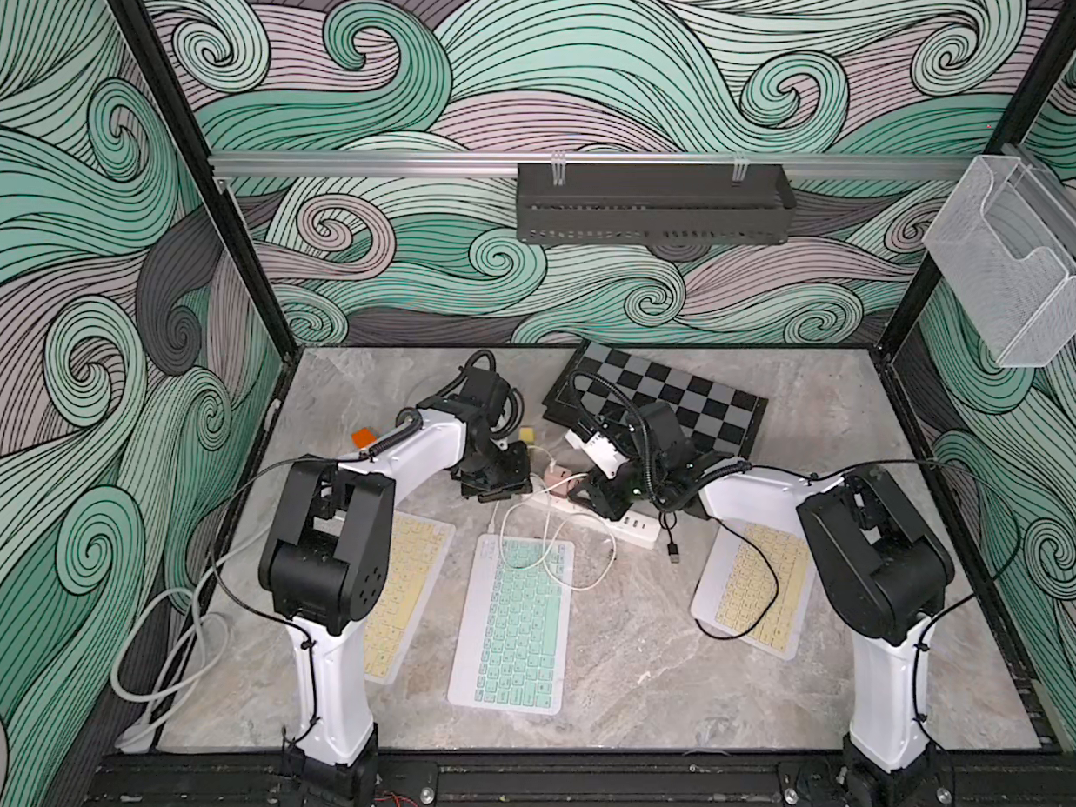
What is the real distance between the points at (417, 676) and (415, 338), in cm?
65.2
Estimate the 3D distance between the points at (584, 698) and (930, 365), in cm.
85.0
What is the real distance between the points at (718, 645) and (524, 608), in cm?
27.4
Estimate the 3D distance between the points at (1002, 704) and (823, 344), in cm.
68.5
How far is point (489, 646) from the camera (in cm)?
86.6
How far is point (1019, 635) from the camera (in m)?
0.927
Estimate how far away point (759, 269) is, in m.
1.155
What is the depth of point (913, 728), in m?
0.617
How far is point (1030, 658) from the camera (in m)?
0.908
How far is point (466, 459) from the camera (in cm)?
74.2
